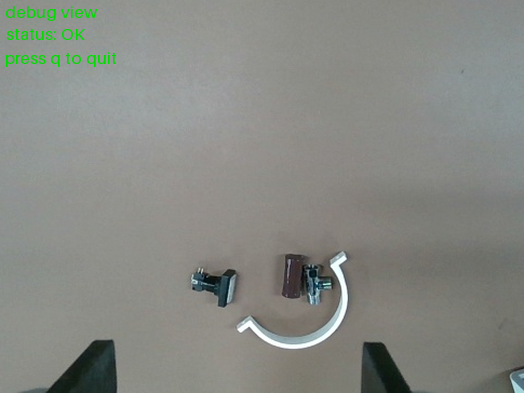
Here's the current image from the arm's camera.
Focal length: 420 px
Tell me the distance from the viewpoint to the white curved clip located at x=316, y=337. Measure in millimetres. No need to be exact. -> 626 millimetres
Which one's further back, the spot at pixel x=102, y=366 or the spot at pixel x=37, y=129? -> The spot at pixel x=37, y=129
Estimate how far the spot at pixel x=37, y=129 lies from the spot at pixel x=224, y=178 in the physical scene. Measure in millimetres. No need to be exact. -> 286 millimetres
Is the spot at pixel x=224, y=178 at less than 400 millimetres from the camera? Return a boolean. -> False
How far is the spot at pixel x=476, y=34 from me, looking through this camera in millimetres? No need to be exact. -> 572 millimetres
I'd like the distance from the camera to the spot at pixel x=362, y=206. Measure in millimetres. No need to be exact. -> 611 millimetres
